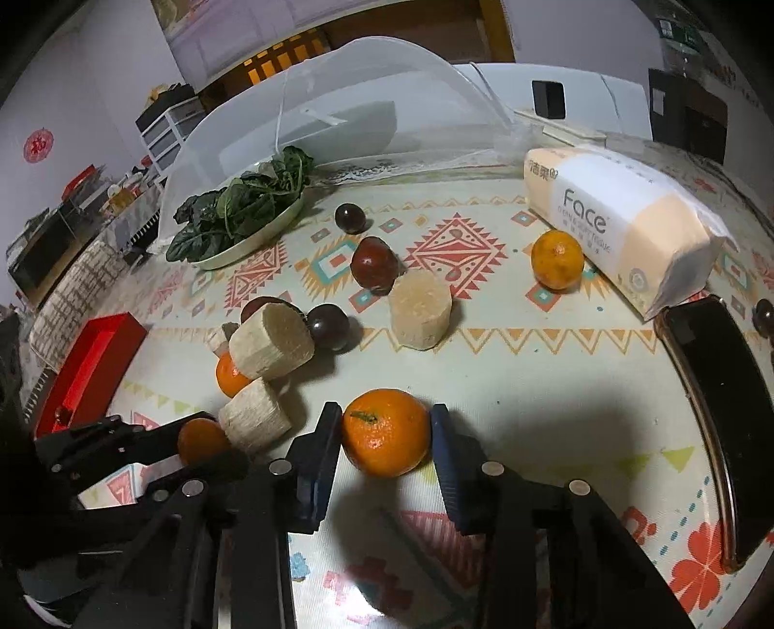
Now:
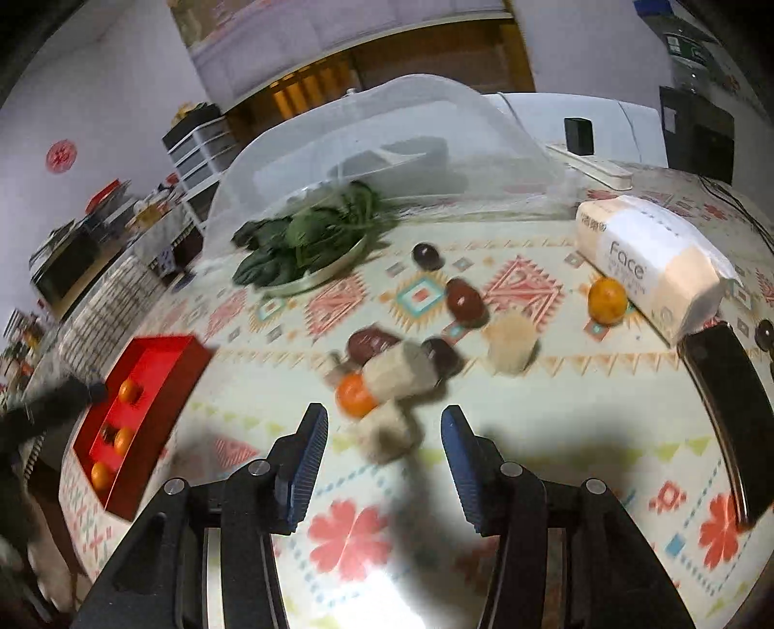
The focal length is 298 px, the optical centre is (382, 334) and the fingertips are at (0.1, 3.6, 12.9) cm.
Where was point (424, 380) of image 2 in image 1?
[298, 354]
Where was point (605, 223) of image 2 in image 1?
[557, 169]
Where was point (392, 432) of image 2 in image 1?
[259, 414]
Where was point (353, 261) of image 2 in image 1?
[283, 229]
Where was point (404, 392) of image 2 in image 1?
[271, 367]
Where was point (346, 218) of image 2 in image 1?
[277, 186]
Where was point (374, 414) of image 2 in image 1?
[243, 393]
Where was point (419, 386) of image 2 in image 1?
[292, 361]
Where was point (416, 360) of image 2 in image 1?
[287, 330]
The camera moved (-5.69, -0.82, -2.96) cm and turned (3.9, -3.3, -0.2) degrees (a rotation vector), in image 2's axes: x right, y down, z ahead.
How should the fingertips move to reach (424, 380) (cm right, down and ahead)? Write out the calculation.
Same point in image 1: (298, 354)
Lens distortion: small
Without the rotation = (298, 354) rotated by (-3.9, 3.3, 0.2) degrees = (316, 374)
Disparity in x = 316 - 424 = -108 px
Pixels from centre = 316 - 382 = -66 px
Depth = (focal length × move right - pixels from centre × move ahead) / disparity = (298 × (-5.69) - (-66) × (-2.96)) / (-108) = (-1695.62 - 195.36) / (-108) = -1890.98 / (-108) = 17.5 cm
Right of the camera = (x - centre x) × depth / focal length = (424 - 382) × 17.5 / 298 = 2.5 cm
Down from the camera = (y - centre y) × depth / focal length = (380 - 334) × 17.5 / 298 = 2.7 cm
From the fingertips = (right, down, depth) - fingertips = (2.5, 2.7, 17.5) - (0.1, 3.6, 12.9) = (2.4, -0.9, 4.6) cm
Would closing now pinch that exact spot? no
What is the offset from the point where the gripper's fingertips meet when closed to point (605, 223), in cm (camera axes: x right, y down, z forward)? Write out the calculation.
Same point in image 1: (557, 169)
Lens distortion: too large to triangulate
Depth by eye ≈ 17.7 cm
Right of the camera ≈ 18.0 cm
Down from the camera ≈ -8.9 cm
From the fingertips = (right, down, depth) - fingertips = (18.0, -8.9, 17.7) - (0.1, 3.6, 12.9) = (17.9, -12.5, 4.8) cm
Would closing now pinch that exact spot? no
